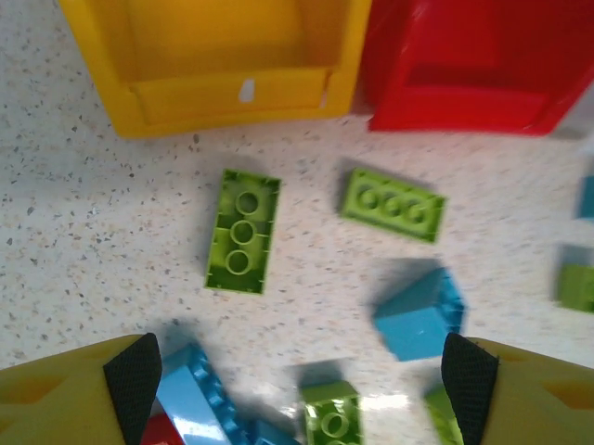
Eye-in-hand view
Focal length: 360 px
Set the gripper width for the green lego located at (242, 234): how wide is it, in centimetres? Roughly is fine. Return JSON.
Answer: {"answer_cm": 3}
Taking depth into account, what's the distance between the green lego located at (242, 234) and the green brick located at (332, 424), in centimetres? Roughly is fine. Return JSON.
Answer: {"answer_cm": 12}
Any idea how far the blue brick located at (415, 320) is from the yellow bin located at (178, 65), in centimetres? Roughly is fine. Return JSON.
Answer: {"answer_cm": 20}
